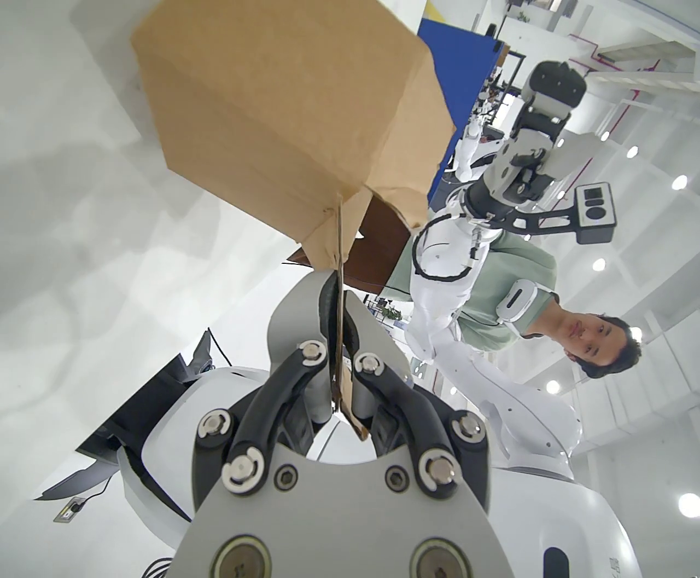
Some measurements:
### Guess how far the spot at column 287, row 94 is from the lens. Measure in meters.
Approximately 0.091 m.

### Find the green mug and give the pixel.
I don't see a green mug.

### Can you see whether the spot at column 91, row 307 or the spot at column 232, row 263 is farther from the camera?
I think the spot at column 232, row 263.

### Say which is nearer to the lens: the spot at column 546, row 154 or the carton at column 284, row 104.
The carton at column 284, row 104 sits closer.

